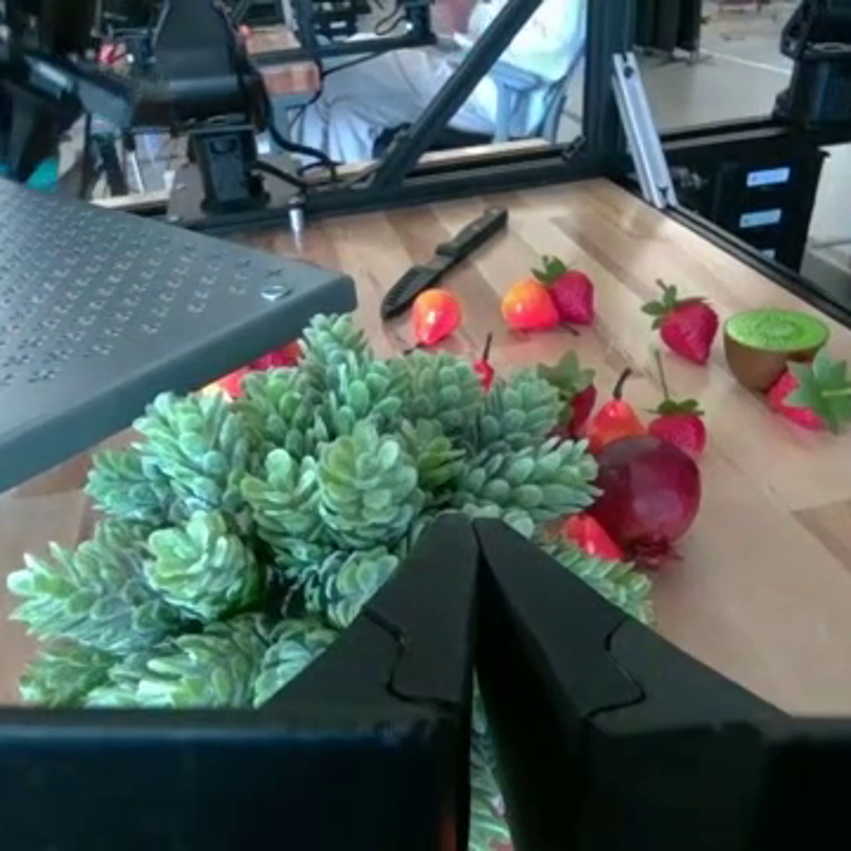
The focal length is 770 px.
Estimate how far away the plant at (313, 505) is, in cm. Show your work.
Actual size ≈ 12.8 cm
Edges: (10, 575), (581, 444)
Apparent size = √((581 − 10)² + (575 − 444)²) = 586 px
Depth = focal length × actual size ÷ apparent size = 770 × 12.8 ÷ 586 = 16.8 cm
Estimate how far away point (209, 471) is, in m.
0.172
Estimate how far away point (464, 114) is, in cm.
93.9
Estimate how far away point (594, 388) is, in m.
0.460
